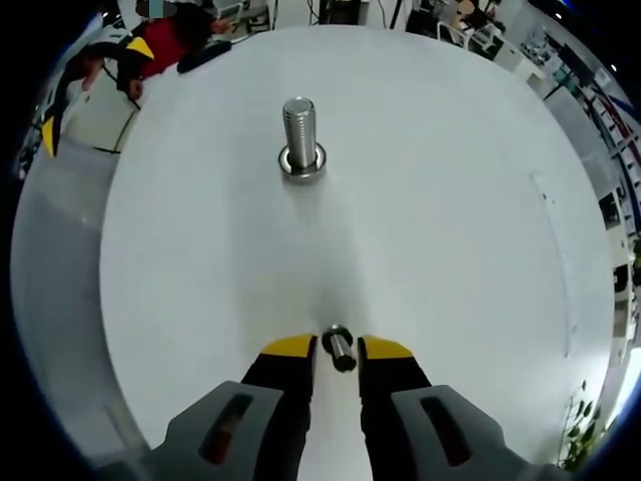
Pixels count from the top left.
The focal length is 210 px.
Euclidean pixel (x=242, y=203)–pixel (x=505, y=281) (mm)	243
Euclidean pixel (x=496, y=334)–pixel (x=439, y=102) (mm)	274
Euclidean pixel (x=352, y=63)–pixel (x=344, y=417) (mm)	393
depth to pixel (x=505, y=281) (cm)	14.6
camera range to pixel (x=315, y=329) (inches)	5.3
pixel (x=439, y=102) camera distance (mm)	202
